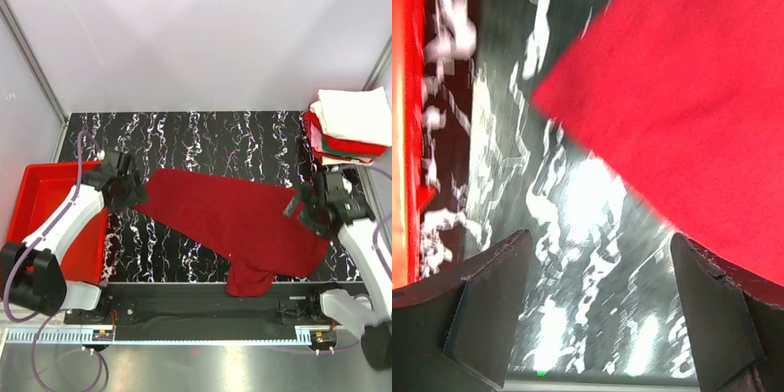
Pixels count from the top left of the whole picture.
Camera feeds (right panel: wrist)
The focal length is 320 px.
The forward distance from the fingertips along the gripper's axis to the shirt at column 727, row 122 is 13.3 centimeters.
Taken left-right from the claw, the shirt at column 727, row 122 is located 10.0 centimeters right.
